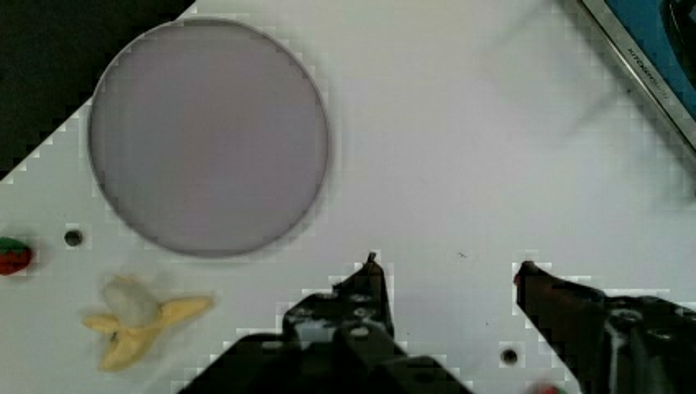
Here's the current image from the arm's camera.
**Depth of the spot at pixel <391, 233> from the viewer? In cm, please. A rough figure will do. Digits only.**
53

**Please determine how far apart the spot at pixel <486, 53> and the spot at pixel <343, 155> are. In cm, please. A rough figure will do. Digits only.**
19

**What's the camera depth reading for the spot at pixel <486, 53>? In cm, please. A rough figure will do. Digits only.**
54

**The spot at pixel <228, 329> is how far from the camera? In cm, please. A rough figure will do. Digits only.**
53

**Checking: how far is the spot at pixel <151, 151> from my camera right now? In cm, please. A rough figure will do. Digits only.**
52

**Depth reading at the spot at pixel <558, 82>? In cm, please. A rough figure will do. Digits only.**
54

